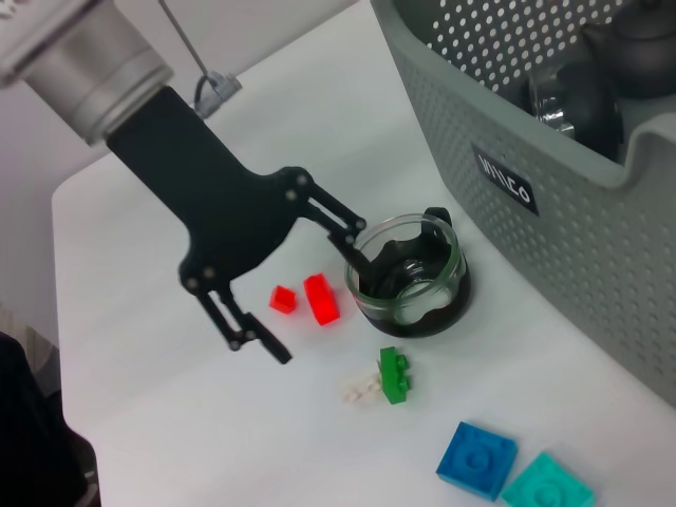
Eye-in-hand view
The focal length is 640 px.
Q: I want to know how far the spot at (341,448) is from the storage bin @ (592,222).
[1] 200 millimetres [2] 104 millimetres [3] 384 millimetres [4] 737 millimetres
A: 1
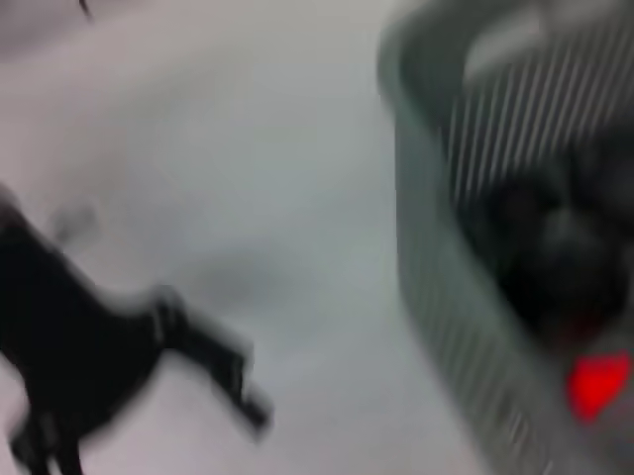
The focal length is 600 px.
Q: I want to know how far the white table @ (248,179) is from the spot at (116,76).
[1] 90 millimetres [2] 190 millimetres
A: 2
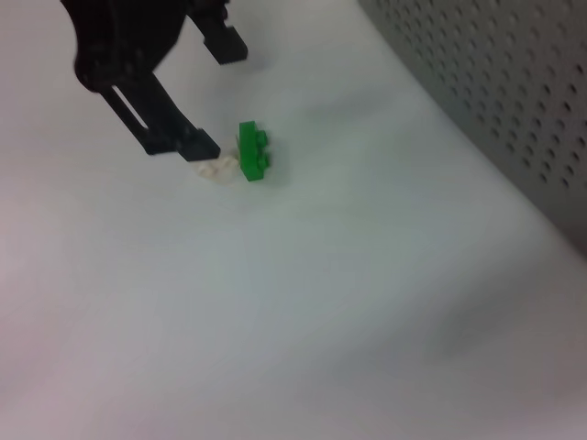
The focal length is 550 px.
Q: I want to know how far the green-and-white block @ (245,158) is from the spot at (286,309).
[1] 151 millimetres [2] 89 millimetres
A: 2
